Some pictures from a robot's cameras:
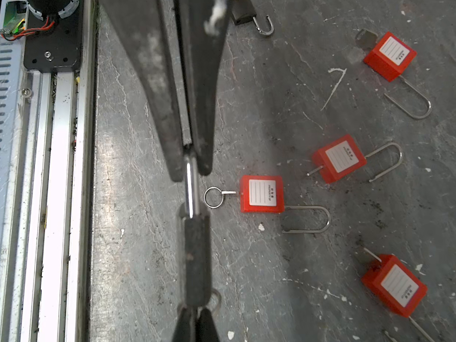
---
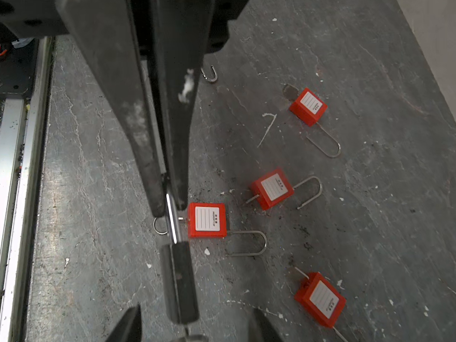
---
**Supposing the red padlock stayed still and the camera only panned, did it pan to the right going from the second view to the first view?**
no

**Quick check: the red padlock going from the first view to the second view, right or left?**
left

